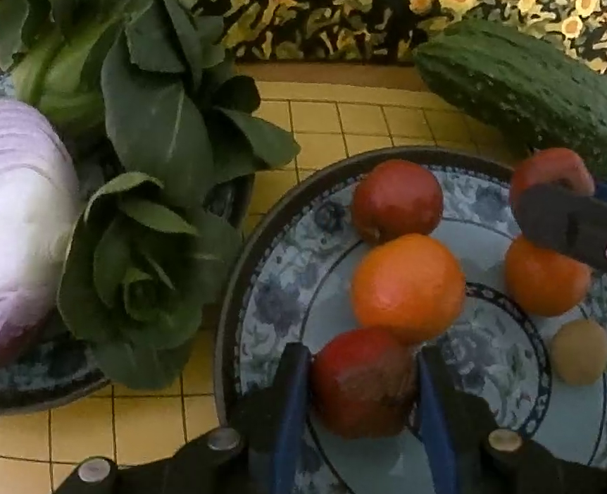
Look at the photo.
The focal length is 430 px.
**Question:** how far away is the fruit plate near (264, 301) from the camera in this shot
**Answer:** 13.5 cm

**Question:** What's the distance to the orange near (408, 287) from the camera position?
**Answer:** 11.7 cm

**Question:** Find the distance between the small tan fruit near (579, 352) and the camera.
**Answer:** 12.7 cm

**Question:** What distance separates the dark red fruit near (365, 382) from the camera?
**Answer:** 10.4 cm

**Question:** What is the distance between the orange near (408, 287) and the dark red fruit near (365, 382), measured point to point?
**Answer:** 2.9 cm

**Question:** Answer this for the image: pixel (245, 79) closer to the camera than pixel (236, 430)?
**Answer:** nope

